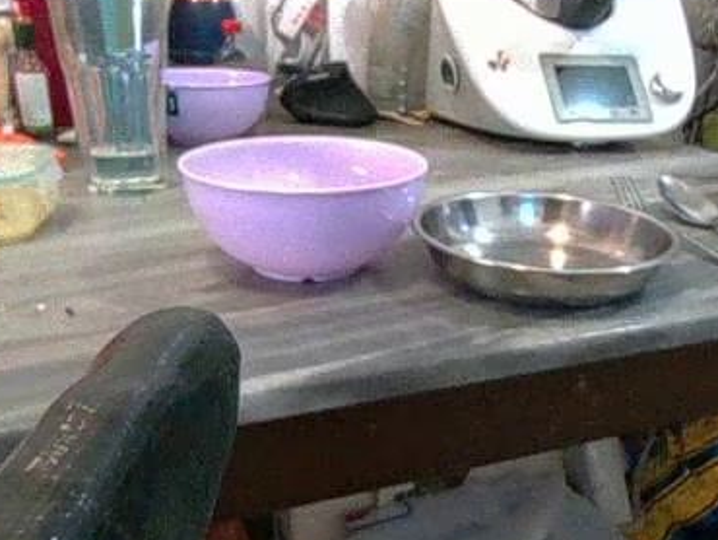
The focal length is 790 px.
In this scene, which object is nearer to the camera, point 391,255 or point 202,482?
point 202,482

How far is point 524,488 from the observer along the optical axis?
3.187 feet

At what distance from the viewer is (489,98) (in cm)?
78.6

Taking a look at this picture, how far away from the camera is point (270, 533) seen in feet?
3.208

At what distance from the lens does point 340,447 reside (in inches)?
14.45

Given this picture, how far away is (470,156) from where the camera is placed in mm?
781

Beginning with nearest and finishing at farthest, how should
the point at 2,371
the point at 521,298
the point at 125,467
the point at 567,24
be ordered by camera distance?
the point at 125,467, the point at 2,371, the point at 521,298, the point at 567,24

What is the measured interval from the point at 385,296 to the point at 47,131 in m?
0.501

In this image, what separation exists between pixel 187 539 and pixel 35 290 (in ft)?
1.270

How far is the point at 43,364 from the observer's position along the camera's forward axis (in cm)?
36.0

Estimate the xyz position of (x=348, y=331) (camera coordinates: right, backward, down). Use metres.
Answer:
(-0.005, -0.392, 0.030)

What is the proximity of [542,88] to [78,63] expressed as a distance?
44.6 cm

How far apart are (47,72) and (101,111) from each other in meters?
0.239

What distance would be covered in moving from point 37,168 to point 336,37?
0.495 m

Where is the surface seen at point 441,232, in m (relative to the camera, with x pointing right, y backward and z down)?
(0.051, -0.481, -0.023)

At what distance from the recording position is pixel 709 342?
41.6 centimetres

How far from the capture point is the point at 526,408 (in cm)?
39.2

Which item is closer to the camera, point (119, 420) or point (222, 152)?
point (119, 420)

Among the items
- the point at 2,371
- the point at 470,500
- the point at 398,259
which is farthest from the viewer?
the point at 470,500

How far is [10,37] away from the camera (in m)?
0.788

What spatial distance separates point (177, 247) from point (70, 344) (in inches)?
5.36

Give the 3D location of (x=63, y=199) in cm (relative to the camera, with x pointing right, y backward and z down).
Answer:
(-21.6, -60.5, -5.2)

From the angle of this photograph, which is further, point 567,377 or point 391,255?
point 391,255
